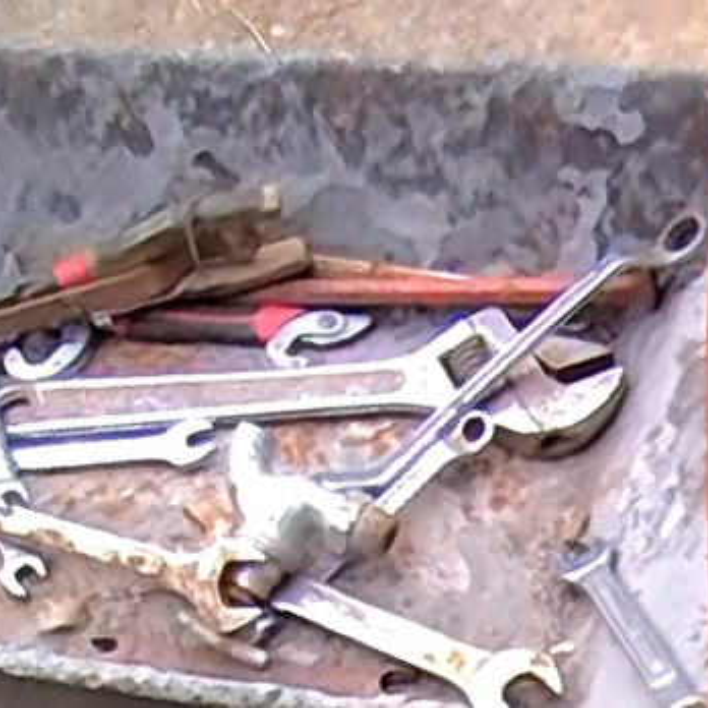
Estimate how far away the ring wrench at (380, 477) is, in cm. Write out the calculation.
Edges: (347, 487), (704, 218)
True size across the line of sight ≈ 19.2 cm
Apparent size = √((704 − 347)² + (487 − 218)²) = 447 px
Focal length ≈ 1310 px
Depth = focal length × true size ÷ apparent size = 1310 × 19.2 ÷ 447 = 56.3 cm
